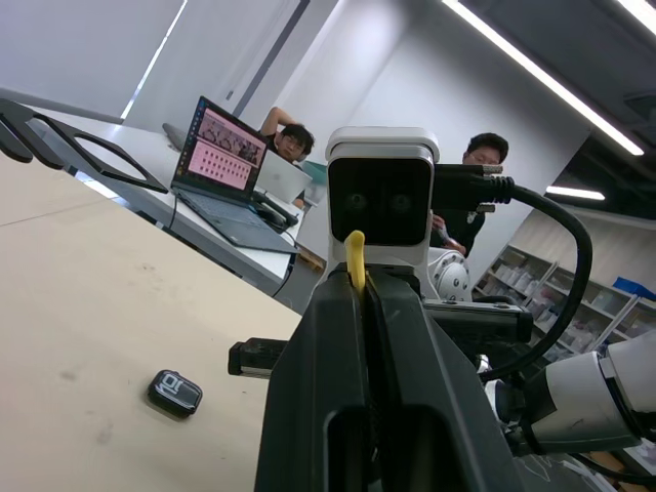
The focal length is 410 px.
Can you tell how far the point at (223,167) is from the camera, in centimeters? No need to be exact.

109

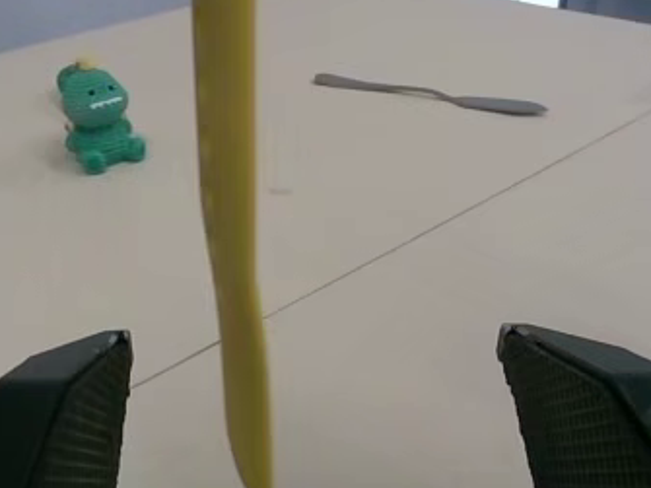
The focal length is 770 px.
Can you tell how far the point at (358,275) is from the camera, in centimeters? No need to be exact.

29

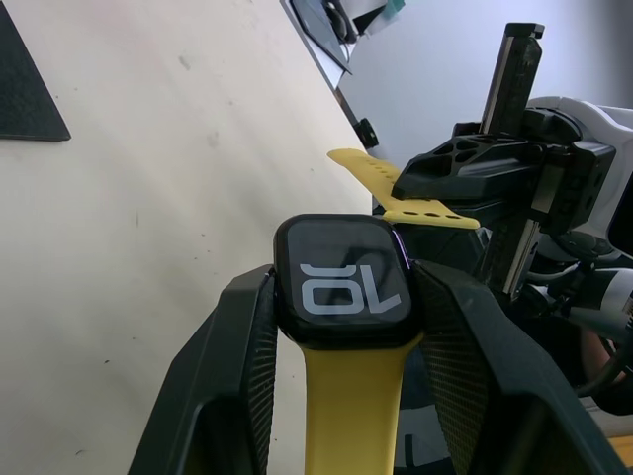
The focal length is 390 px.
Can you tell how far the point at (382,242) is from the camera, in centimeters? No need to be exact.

10

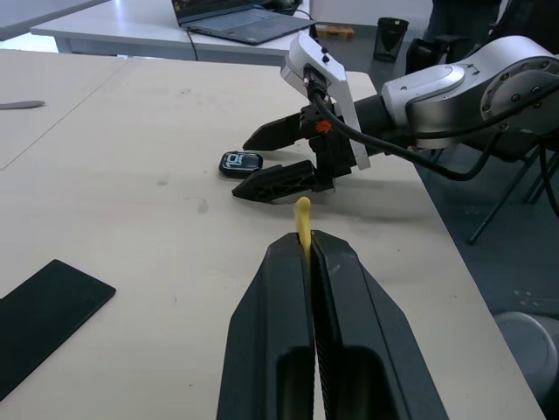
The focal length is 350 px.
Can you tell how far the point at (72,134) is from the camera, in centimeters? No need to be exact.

37

